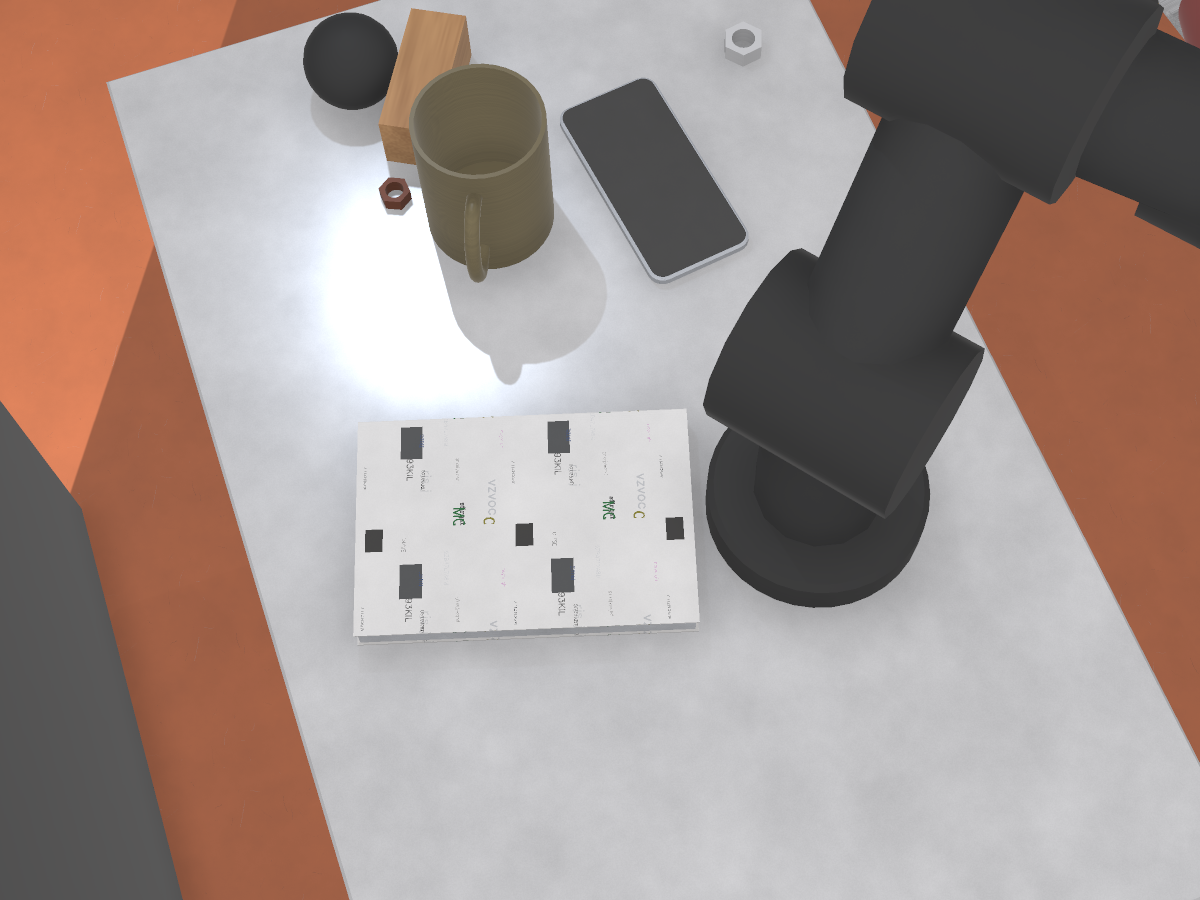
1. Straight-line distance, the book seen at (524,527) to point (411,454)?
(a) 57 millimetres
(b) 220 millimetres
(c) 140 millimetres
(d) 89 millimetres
d
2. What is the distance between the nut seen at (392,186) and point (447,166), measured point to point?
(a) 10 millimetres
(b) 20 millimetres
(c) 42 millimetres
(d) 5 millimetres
c
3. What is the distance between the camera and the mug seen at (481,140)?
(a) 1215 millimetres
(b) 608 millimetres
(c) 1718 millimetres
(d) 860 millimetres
a
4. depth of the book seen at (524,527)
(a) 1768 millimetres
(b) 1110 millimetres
b
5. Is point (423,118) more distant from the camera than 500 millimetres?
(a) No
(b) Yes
b
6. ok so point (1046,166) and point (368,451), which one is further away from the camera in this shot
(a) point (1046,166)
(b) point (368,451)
b
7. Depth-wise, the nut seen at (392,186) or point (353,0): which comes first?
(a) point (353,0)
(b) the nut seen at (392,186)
b
